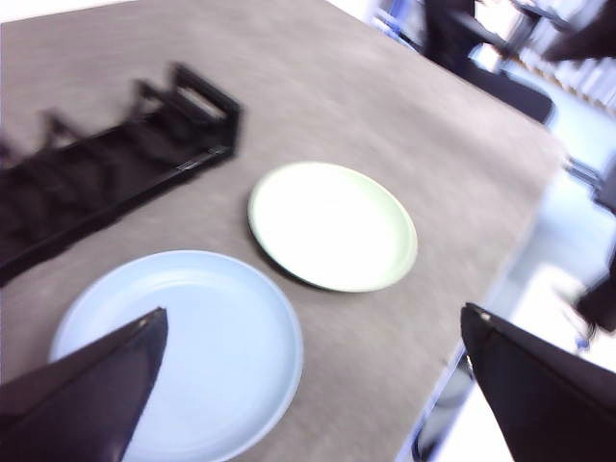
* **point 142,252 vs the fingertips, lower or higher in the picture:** Higher.
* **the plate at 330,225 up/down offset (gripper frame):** Down 11.1 cm.
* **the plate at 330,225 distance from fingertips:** 41.2 cm.
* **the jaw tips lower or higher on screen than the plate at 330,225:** Lower.
